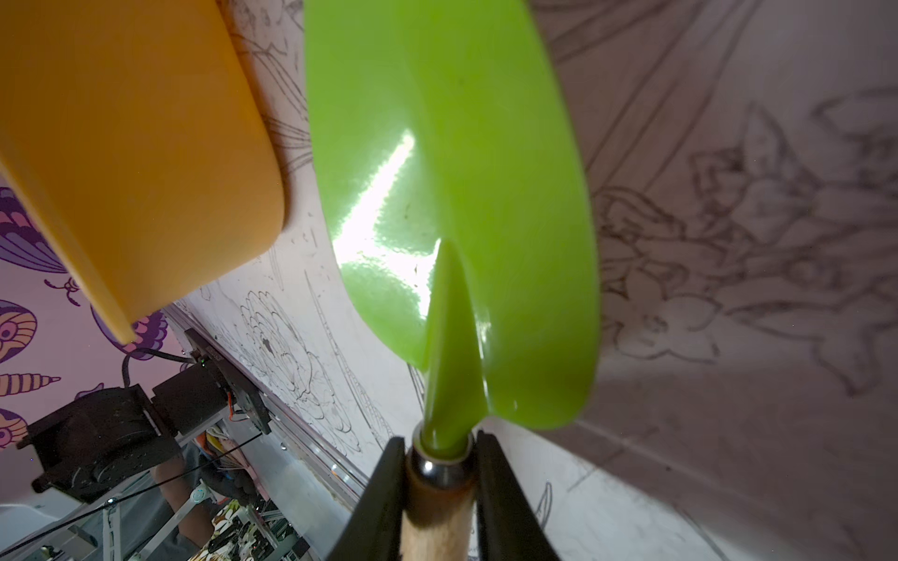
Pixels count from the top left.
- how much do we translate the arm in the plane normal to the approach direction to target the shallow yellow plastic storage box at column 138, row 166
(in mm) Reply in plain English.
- Jog 85 mm to the left and 74 mm up.
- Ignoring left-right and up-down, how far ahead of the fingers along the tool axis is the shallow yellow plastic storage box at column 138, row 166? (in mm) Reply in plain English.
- That'd be 27 mm.
